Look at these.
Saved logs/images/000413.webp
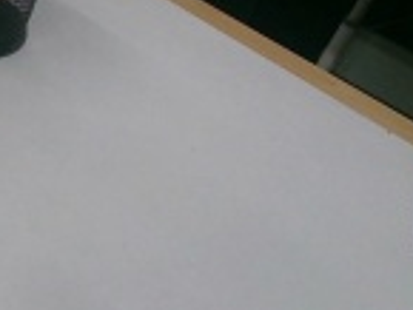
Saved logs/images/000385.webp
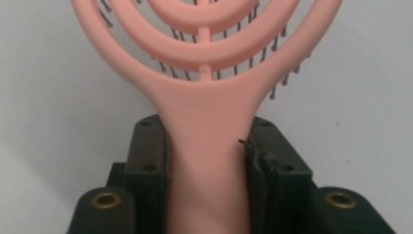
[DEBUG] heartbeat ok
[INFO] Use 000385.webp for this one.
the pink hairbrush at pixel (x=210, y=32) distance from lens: 9.1 cm
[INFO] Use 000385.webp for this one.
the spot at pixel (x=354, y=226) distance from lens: 6.5 cm
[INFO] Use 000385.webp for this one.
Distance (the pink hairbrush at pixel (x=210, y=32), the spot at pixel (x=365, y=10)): 17.3 cm
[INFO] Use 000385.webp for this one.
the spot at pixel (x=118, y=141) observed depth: 15.3 cm
